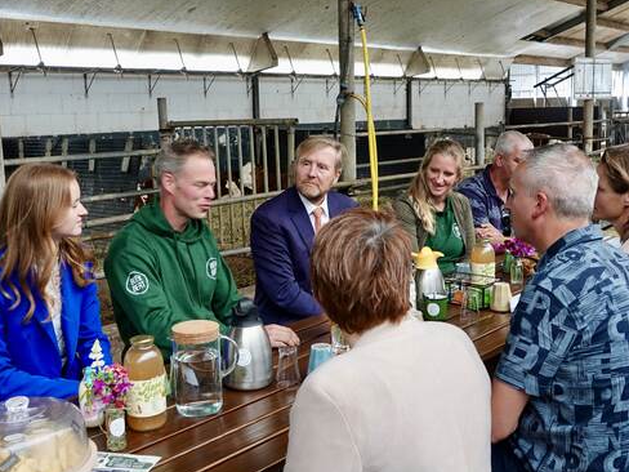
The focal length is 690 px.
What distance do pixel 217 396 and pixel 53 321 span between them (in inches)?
25.1

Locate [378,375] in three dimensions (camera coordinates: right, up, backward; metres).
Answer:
(0.11, -0.23, -1.16)

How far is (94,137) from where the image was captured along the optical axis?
385 inches

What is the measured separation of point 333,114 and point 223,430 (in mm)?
11896

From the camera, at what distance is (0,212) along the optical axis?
208 centimetres

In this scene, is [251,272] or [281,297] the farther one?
[251,272]

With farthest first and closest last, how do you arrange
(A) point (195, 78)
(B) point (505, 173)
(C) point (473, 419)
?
(A) point (195, 78)
(B) point (505, 173)
(C) point (473, 419)

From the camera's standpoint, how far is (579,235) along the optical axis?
180 centimetres

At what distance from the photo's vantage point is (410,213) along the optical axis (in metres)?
3.71

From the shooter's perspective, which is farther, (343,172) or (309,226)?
(343,172)

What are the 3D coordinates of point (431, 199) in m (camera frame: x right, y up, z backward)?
(0.63, 0.20, -3.77)

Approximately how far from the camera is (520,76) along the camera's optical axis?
21186mm

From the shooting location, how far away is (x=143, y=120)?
10.4 metres

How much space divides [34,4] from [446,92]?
10.5m

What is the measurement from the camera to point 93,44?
9214mm

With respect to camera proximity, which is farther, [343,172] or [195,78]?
[195,78]

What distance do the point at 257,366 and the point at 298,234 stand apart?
3.96 ft

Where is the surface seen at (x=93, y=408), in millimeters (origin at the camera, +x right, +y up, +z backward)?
(-565, -439, -1769)

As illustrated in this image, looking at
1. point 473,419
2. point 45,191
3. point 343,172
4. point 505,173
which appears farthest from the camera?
point 343,172

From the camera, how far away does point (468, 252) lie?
3949 mm

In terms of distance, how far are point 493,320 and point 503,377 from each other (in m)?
1.12

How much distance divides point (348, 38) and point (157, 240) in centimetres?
305

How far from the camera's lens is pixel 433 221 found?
3.74 metres
